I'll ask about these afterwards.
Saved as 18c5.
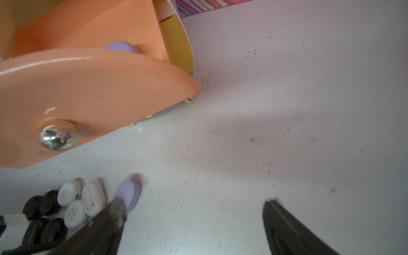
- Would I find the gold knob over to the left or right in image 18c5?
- left
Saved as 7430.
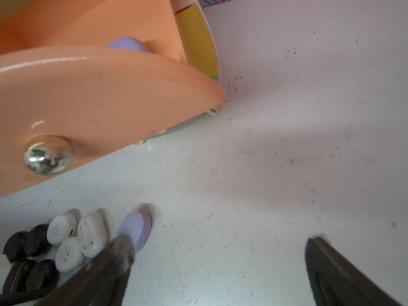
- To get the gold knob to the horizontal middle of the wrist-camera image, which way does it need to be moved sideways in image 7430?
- right
